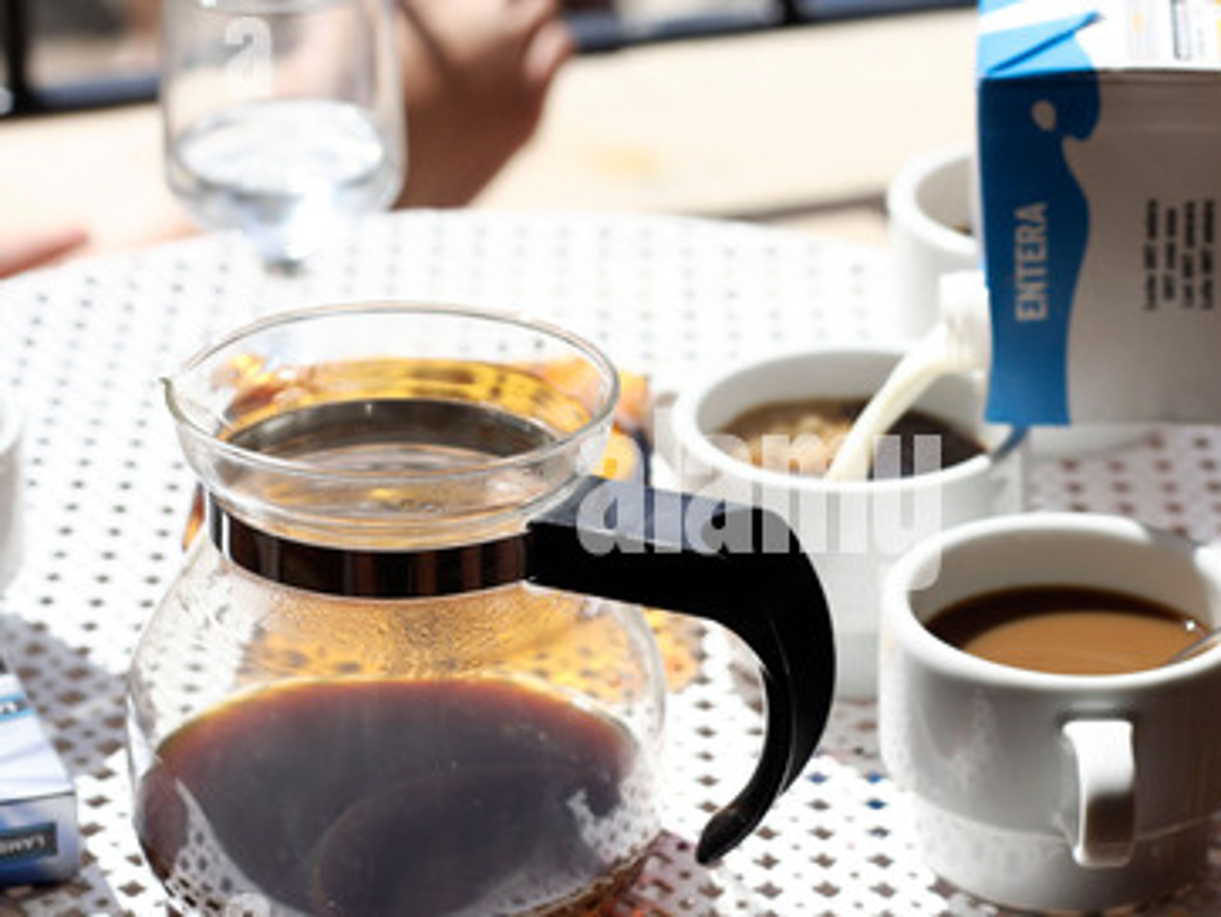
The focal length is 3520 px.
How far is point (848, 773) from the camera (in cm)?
85.2
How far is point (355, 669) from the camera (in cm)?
76.8
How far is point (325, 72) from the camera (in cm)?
112.6
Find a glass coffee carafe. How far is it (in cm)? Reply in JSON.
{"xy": [433, 642], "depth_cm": 76.9}
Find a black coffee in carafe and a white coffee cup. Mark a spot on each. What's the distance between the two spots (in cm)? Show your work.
Black coffee in carafe: at (396, 817), depth ≈ 75.8 cm
White coffee cup: at (1067, 736), depth ≈ 77.2 cm
Offset across the image ≈ 14.7 cm
Depth offset = 77.2 - 75.8 = 1.4 cm
Total distance = √(offset across the image² + depth offset²) = √(14.7² + 1.4²) = 14.8 cm
